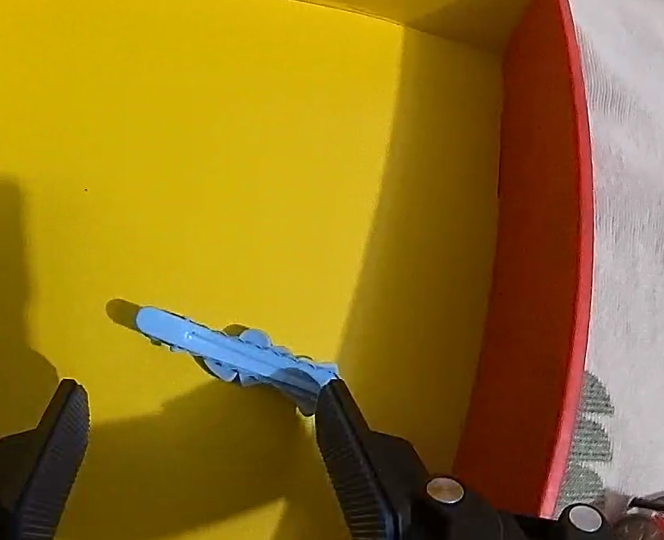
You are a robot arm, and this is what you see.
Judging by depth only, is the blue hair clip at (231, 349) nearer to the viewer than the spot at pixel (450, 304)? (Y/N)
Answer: Y
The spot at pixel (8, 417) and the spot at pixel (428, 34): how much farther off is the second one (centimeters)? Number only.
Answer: 7.0
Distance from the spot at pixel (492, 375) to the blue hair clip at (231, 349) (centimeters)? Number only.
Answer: 7.3
